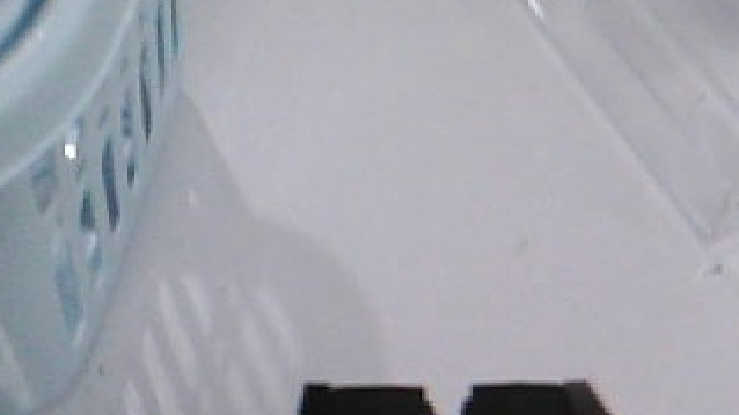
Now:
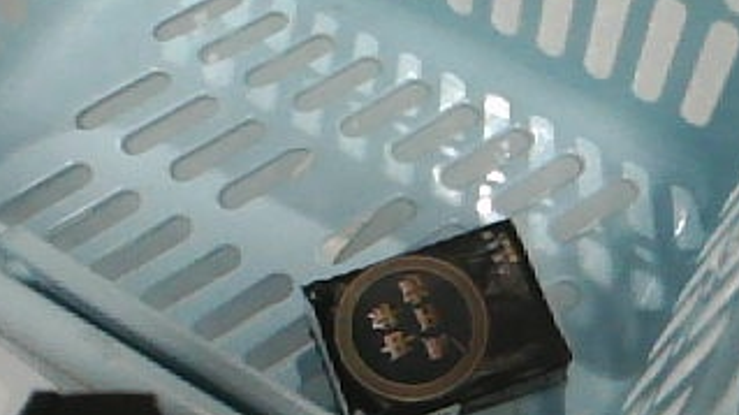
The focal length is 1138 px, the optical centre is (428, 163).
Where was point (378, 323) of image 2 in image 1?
out of view
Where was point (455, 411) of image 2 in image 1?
out of view
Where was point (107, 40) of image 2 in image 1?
out of view
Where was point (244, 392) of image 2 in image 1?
out of view
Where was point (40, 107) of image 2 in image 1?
out of view
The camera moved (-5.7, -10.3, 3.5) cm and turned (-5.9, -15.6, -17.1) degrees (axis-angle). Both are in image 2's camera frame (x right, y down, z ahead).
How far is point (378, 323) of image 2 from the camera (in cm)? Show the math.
Match in image 1: out of view, so can't triangulate
Depth ~ 35.8 cm
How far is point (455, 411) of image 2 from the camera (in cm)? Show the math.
Match in image 1: out of view, so can't triangulate
Depth ~ 35.4 cm
